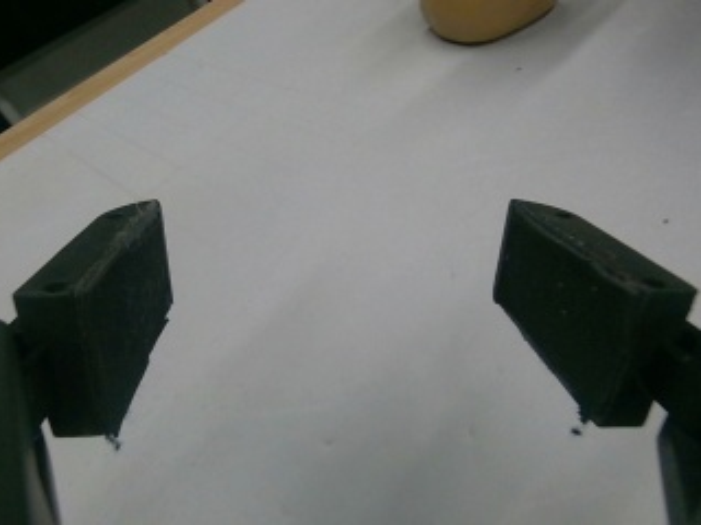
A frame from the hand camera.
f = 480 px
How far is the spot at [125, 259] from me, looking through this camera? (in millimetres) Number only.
85
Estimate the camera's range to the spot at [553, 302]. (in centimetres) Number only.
9.7
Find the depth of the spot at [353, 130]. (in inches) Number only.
10.4
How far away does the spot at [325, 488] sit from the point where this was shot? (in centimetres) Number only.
14.6
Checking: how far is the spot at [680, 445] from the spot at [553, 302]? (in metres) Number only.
0.031
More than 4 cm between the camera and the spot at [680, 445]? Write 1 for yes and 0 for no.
1
